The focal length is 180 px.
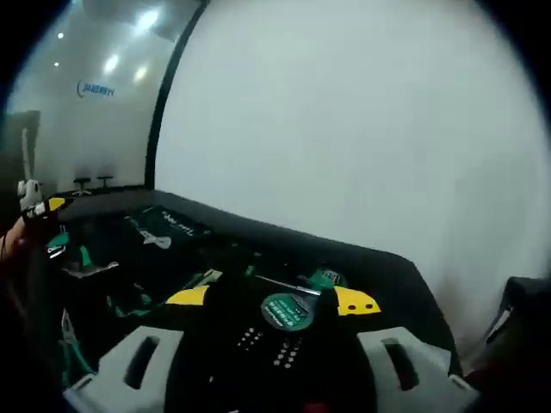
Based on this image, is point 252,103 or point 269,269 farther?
point 252,103

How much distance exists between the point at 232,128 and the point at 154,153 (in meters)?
0.595

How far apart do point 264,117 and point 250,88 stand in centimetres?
15.2

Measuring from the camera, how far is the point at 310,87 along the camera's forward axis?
0.493 m

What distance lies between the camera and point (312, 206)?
21.50 inches

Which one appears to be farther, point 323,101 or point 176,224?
point 323,101

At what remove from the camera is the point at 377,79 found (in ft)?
1.280

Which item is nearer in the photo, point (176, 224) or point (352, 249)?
point (176, 224)

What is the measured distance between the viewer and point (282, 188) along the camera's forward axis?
58.3 centimetres

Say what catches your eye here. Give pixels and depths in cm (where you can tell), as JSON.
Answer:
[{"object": "table", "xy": [379, 268], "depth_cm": 33.8}, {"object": "round green label", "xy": [284, 311]}]

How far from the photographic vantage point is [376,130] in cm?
42.6

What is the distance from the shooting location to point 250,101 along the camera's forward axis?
595mm

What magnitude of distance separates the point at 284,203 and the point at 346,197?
197 millimetres

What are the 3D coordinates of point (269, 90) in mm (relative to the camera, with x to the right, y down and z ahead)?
(-12, -408, 557)

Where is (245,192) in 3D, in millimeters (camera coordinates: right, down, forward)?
(-99, -48, 650)

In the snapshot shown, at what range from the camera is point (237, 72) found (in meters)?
0.607

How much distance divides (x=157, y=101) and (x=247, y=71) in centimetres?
61.1

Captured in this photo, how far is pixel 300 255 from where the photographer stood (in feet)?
1.169
